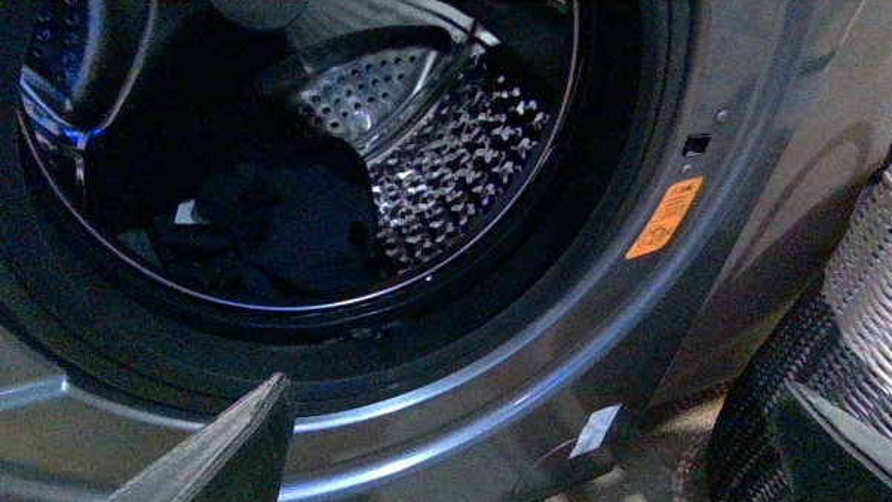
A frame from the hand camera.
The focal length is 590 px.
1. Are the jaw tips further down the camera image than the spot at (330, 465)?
no
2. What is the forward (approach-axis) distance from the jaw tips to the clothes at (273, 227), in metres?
0.363 m
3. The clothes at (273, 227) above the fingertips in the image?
yes
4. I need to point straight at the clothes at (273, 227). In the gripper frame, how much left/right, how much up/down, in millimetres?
173 mm to the left / 130 mm down
